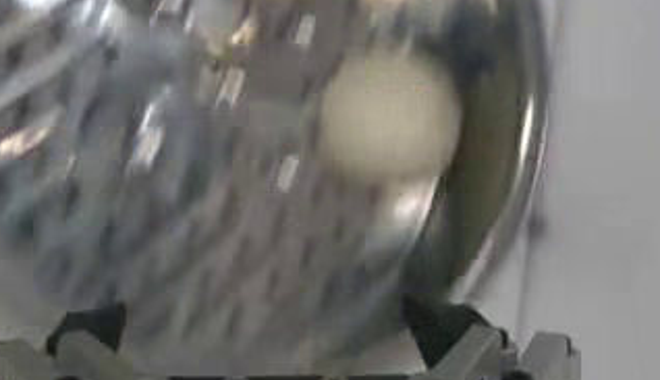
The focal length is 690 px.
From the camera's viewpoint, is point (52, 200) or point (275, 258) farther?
point (275, 258)

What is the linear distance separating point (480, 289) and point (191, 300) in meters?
0.134

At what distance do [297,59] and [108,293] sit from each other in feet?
0.507

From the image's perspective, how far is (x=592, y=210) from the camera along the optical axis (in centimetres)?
56.1

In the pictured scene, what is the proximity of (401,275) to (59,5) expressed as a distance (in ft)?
0.702

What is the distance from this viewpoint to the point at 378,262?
1.180ft

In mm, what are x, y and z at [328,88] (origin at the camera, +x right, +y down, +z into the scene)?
(-1, -54, 361)

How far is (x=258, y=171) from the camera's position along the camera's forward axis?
0.350m

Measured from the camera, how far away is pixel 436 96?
1.151 ft

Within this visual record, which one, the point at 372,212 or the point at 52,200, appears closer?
the point at 52,200

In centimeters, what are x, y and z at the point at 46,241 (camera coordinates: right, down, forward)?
(-13.1, 2.4, 30.3)

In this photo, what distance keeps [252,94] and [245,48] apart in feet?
0.080

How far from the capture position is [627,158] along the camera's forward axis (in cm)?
54.7

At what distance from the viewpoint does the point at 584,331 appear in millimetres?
535

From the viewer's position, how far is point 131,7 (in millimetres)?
330

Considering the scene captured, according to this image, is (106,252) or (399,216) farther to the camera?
(399,216)

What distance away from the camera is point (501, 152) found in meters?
0.350

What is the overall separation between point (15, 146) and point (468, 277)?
0.707 feet

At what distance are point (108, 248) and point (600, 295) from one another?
1.222ft

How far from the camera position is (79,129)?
314 millimetres

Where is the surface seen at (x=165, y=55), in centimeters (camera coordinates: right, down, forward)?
(-8.3, -6.8, 33.5)
